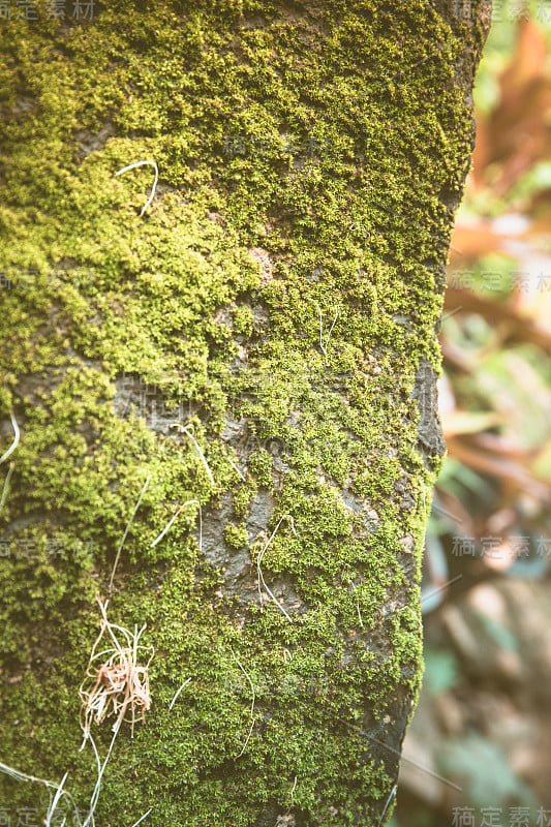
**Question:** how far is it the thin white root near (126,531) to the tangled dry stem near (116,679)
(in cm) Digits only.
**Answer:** 5.9

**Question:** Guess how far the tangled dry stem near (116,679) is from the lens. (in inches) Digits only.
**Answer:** 8.8

